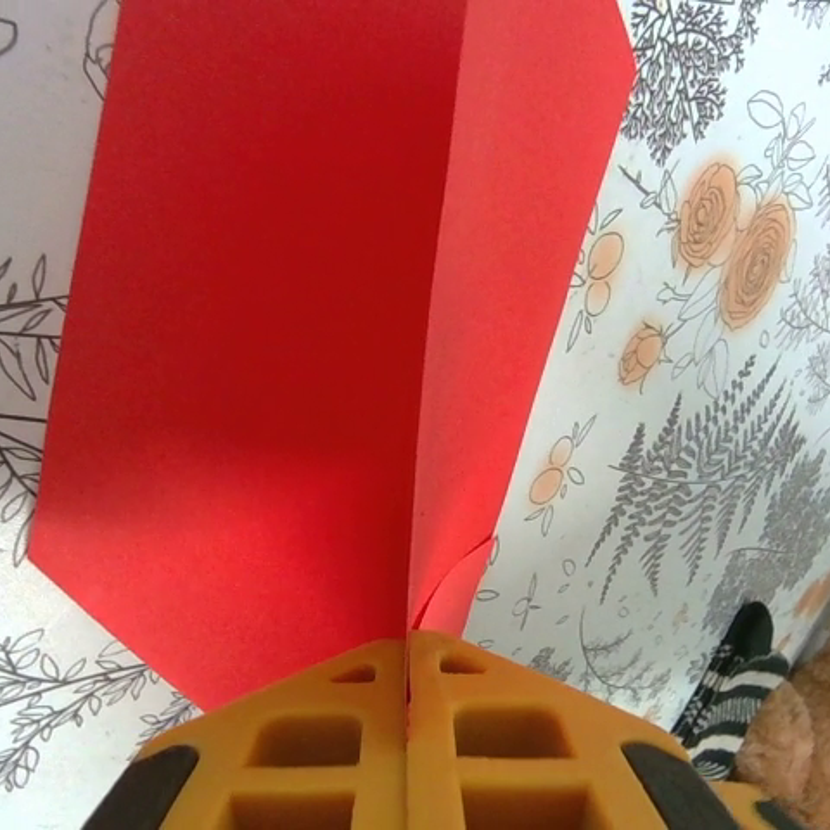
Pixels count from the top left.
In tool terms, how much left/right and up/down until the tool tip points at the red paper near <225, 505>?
Move the gripper 30 mm left and 11 mm up.
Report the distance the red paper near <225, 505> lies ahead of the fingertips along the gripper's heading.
It's 24 mm.
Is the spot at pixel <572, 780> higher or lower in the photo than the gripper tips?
In the photo, the spot at pixel <572, 780> appears lower than the gripper tips.
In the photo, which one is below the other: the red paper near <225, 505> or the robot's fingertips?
In the photo, the robot's fingertips are below the red paper near <225, 505>.
